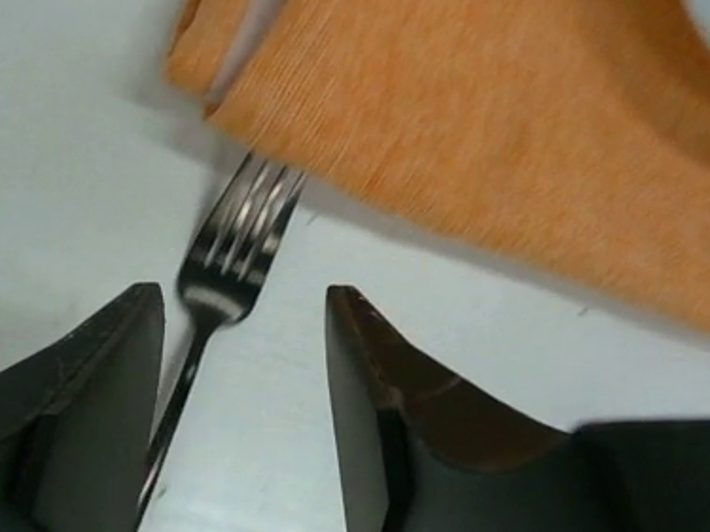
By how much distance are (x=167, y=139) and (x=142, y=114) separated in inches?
0.41

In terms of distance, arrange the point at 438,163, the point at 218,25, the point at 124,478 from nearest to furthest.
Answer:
the point at 124,478
the point at 218,25
the point at 438,163

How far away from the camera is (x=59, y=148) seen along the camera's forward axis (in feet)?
0.694

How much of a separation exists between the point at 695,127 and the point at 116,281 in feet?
0.648

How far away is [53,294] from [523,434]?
175mm

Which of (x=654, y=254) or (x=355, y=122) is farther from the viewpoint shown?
(x=654, y=254)

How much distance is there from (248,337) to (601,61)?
0.144 m

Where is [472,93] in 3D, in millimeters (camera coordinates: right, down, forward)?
(35, -52, 225)

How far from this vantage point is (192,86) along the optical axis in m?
0.201

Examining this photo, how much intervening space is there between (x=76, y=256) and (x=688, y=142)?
203 mm

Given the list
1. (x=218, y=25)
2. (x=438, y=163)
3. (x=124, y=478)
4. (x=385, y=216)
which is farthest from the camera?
(x=385, y=216)

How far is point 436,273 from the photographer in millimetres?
250

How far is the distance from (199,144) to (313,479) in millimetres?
113

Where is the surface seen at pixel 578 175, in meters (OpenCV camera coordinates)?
(0.071, -0.029, 0.241)

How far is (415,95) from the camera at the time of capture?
21.7 centimetres

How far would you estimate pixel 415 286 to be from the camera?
248 millimetres

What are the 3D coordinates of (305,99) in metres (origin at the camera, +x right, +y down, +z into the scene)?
(-0.014, -0.047, 0.205)

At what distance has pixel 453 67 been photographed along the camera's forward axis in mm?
222

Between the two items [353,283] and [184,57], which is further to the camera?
[353,283]

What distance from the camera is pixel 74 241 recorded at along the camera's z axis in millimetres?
216

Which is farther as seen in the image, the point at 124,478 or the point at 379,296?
the point at 379,296

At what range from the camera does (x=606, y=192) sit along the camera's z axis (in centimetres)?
24.7

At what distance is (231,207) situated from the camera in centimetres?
22.6
